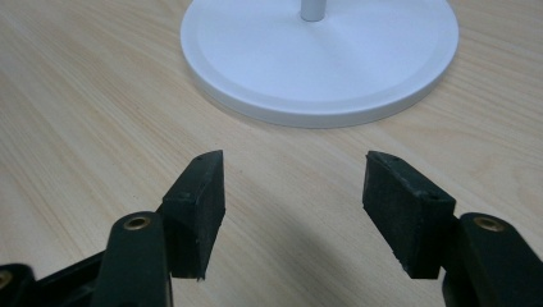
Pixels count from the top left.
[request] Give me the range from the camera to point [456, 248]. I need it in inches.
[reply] Somewhere near 2.6 in.
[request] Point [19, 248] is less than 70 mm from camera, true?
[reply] no
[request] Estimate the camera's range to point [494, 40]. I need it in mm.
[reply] I'd say 206 mm.
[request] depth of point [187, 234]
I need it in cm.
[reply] The depth is 6.7 cm.
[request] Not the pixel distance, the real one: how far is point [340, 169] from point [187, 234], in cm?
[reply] It comes to 10.7 cm.
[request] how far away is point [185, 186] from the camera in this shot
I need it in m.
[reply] I'd say 0.072 m.
